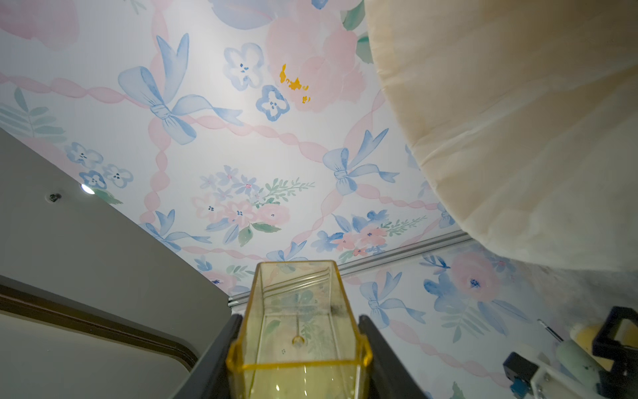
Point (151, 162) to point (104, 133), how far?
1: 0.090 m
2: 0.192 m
1
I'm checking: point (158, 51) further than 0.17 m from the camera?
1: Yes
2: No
1
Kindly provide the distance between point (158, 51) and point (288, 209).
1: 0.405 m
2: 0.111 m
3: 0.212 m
1
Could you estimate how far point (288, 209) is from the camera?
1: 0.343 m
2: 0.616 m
2
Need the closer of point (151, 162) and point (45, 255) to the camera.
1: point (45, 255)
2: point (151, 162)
2
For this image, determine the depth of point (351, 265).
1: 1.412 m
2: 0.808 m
2
